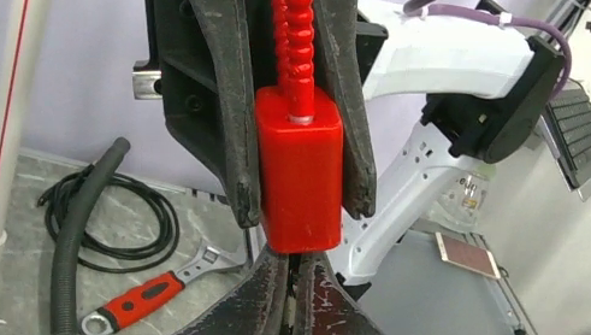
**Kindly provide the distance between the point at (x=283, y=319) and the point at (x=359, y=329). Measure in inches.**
About 0.5 inches, straight-line.

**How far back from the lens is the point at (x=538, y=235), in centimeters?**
Roughly 152.8 centimeters from the viewpoint.

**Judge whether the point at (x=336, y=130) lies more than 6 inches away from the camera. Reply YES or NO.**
NO

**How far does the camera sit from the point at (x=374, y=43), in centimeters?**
The camera is 32.0 centimeters from the point at (x=374, y=43).

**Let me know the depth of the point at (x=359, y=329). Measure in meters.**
Its depth is about 0.082 meters.

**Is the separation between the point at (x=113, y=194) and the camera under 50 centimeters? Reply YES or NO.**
NO

